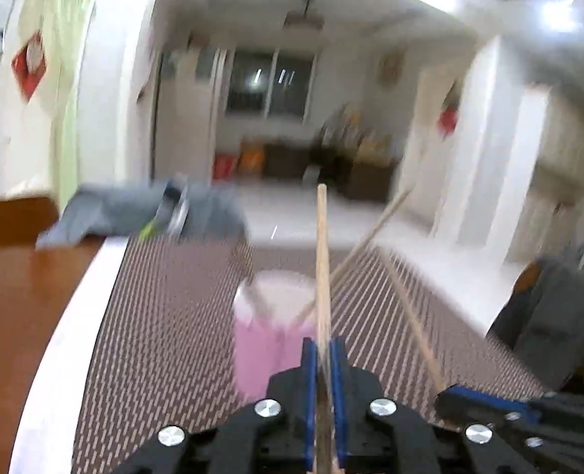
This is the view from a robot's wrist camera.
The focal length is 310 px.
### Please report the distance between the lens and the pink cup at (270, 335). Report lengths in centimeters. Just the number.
23.0

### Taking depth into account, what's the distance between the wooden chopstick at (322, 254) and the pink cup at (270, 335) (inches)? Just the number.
3.8

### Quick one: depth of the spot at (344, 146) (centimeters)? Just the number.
435.8

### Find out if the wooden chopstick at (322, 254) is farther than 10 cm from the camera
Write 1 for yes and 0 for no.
1

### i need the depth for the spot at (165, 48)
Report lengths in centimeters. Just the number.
291.5

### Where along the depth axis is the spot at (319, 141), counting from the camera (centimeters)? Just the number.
478.3

